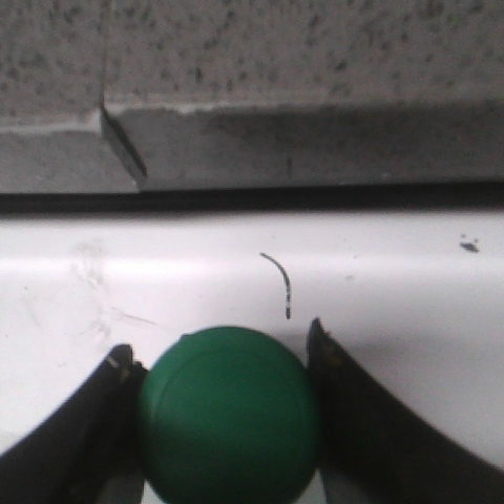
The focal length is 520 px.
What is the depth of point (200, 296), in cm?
20.3
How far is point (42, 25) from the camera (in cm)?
12.7
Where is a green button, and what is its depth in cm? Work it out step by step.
Pixel: (229, 412)
Edge pixels: (139, 415), (317, 415)
Apparent size = 317 - 139 = 178 px
Physical size ~ 2.9 cm
Depth = focal length * physical size / apparent size = 520 * 2.9 / 178 = 8.5 cm
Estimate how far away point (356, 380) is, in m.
0.083
